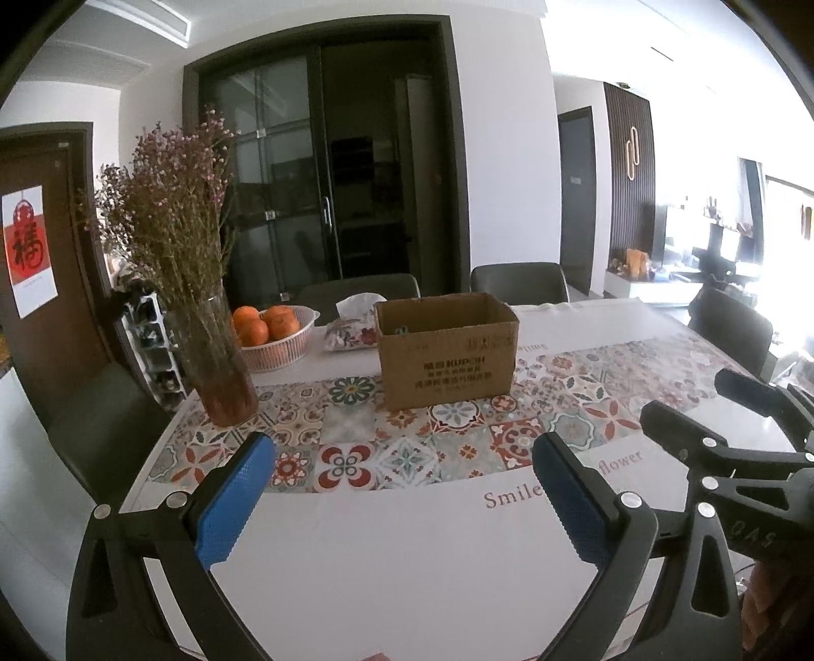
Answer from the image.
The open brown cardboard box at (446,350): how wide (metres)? 0.231 metres
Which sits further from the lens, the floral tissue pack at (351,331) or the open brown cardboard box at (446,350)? The floral tissue pack
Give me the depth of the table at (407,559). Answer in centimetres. 30.3 centimetres
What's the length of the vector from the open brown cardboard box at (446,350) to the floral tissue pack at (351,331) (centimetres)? 31.8 centimetres
